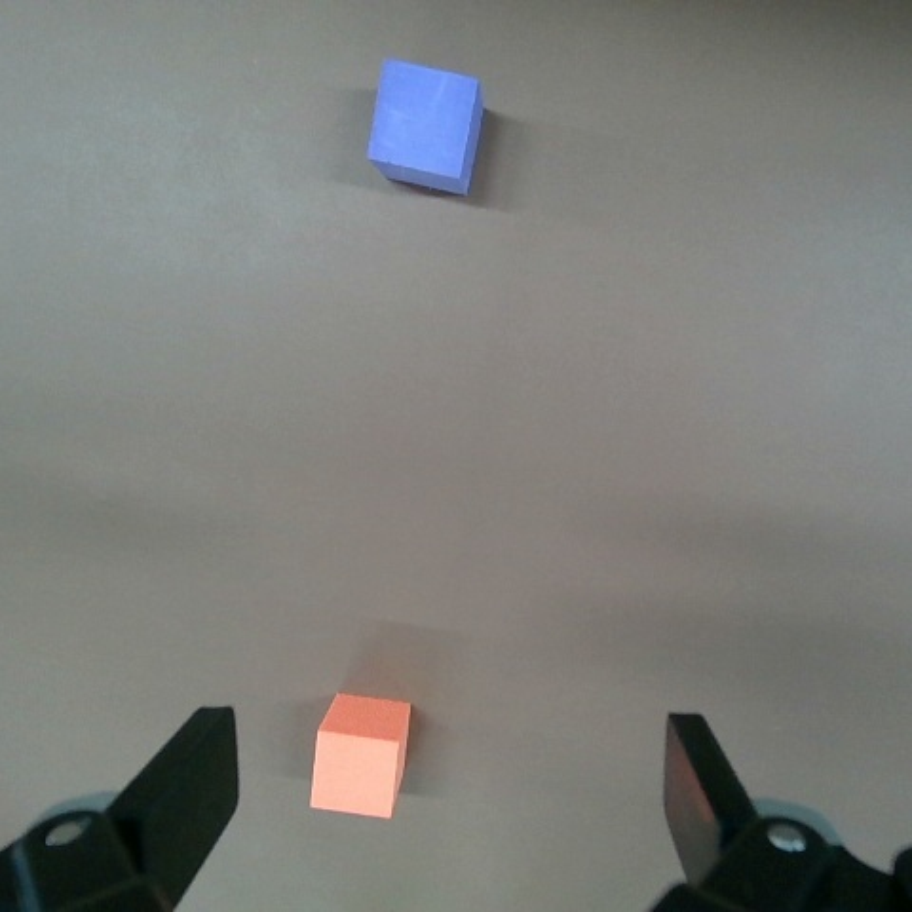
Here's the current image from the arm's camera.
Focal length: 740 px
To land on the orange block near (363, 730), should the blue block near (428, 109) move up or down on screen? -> down
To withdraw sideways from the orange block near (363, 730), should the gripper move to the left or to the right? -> right
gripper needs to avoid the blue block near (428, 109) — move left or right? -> right
